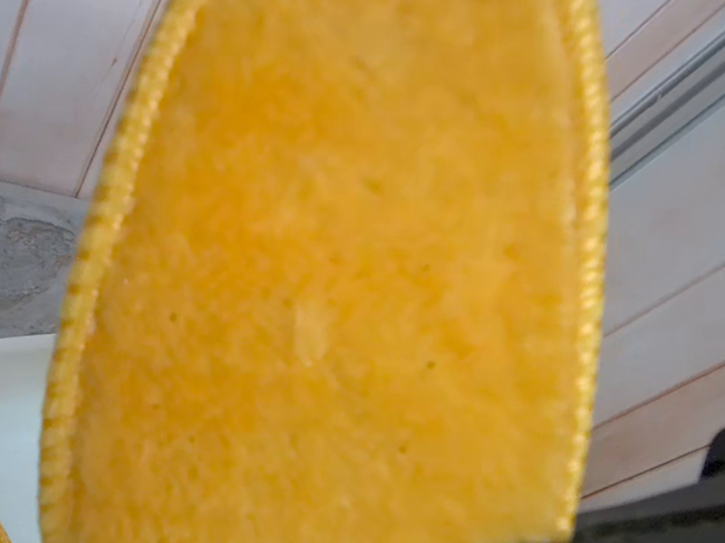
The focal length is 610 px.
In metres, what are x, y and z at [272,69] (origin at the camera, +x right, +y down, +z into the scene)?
(-0.010, -0.019, 0.066)

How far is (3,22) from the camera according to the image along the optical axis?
339mm

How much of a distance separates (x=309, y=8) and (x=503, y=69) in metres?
0.026

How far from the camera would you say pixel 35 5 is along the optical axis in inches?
13.58

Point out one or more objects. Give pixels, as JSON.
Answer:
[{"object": "upright yellow insole", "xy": [321, 350]}]

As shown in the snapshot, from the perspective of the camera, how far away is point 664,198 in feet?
2.193

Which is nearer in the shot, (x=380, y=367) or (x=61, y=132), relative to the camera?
(x=380, y=367)

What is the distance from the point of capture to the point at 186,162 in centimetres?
6.1

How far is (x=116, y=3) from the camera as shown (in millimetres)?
369

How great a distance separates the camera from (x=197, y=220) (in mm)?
62

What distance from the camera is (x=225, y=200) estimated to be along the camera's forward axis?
0.211ft

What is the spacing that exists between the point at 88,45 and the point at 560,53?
364 millimetres

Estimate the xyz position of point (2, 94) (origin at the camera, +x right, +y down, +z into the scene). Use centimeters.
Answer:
(-22.8, -10.8, 36.7)

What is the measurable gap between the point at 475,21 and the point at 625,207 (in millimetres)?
648

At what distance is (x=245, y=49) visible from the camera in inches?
2.50

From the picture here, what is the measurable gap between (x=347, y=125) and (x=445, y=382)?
34 mm

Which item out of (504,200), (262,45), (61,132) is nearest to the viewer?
(262,45)

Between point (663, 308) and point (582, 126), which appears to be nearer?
point (582, 126)
